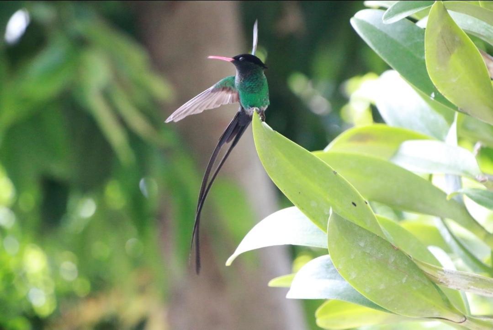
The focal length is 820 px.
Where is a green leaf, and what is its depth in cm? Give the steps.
Position in the image: (384, 273)
Edges: (327, 230), (458, 322)
Apparent size = sqrt((458 - 327)**2 + (322 - 230)**2) = 160 px
True size ~ 11.8 cm
Depth = focal length * true size / apparent size = 820 * 11.8 / 160 = 60.5 cm
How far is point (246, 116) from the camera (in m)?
0.651
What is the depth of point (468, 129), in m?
0.822
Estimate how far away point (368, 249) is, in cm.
60.1
